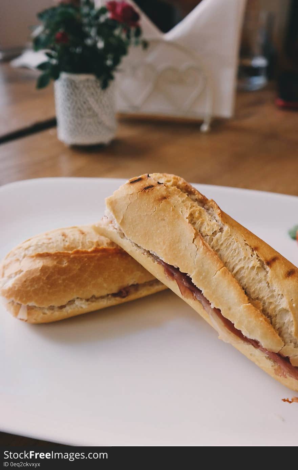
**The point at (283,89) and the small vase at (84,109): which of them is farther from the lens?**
The point at (283,89).

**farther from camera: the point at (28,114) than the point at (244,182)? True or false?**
True.

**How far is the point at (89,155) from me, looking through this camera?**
83.8 cm.

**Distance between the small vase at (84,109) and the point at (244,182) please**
21.2 cm.

